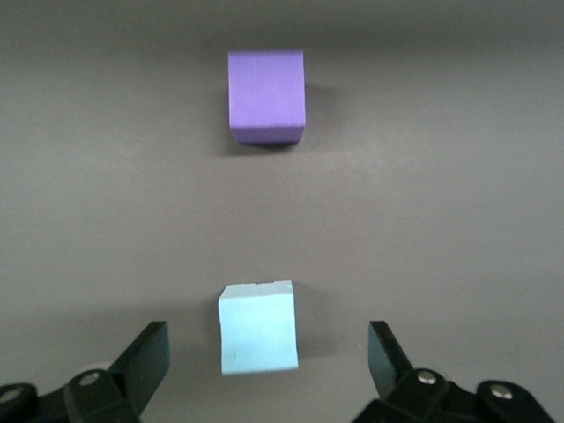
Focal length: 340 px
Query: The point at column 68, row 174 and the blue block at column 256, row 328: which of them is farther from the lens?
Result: the point at column 68, row 174
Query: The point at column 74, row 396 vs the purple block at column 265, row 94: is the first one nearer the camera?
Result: yep
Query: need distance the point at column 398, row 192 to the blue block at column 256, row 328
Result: 19.0 centimeters
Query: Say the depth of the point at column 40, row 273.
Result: 32.6 centimeters
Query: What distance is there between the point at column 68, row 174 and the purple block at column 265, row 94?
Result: 20.9 centimeters
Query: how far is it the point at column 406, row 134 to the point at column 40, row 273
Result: 38.4 centimeters
